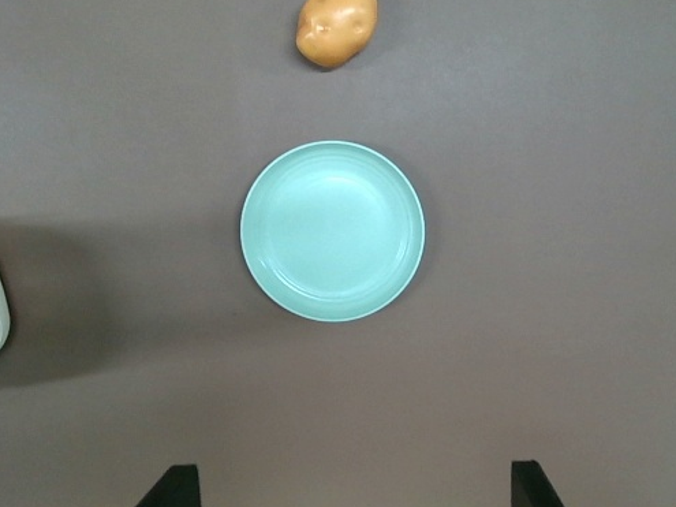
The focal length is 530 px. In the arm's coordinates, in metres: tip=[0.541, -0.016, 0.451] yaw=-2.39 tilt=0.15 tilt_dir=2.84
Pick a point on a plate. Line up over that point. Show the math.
Plate: at (331, 233)
Where the gripper would land: (355, 221)
Gap right in the picture ≈ -0.026 m
Gap up in the picture ≈ -0.012 m
Picture right, in the arm's axes = (cos(yaw), sin(yaw)) = (cos(-2.39), sin(-2.39)) = (-0.731, -0.683)
Picture up, in the arm's axes = (-sin(yaw), cos(yaw)) = (0.683, -0.731)
Move = gap right · picture right + gap up · picture up = -0.026 · (-0.731, -0.683) + (-0.012) · (0.683, -0.731) = (0.011, 0.027) m
Target = tip + move = (0.541, -0.016) + (0.011, 0.027) = (0.552, 0.011) m
Distance to move = √(0.011² + 0.027²) = 0.029 m
Lined up already (within 0.02 m)? 0.029 ≥ 0.02, so no
